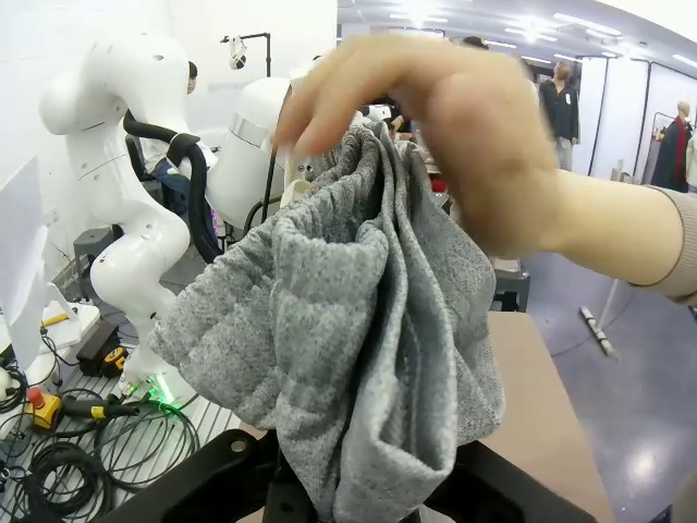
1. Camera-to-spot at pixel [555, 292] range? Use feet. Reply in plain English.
It's roughly 8.3 feet from the lens.
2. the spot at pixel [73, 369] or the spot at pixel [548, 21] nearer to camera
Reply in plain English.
The spot at pixel [73, 369], by the look of it.
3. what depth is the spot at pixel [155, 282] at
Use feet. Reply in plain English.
Depth: 2.2 feet.
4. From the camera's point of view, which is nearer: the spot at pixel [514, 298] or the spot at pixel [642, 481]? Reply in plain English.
Closer: the spot at pixel [642, 481]
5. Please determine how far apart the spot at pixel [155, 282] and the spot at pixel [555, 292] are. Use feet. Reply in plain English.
Best guess: 8.5 feet.
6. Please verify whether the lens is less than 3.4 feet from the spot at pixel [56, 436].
yep
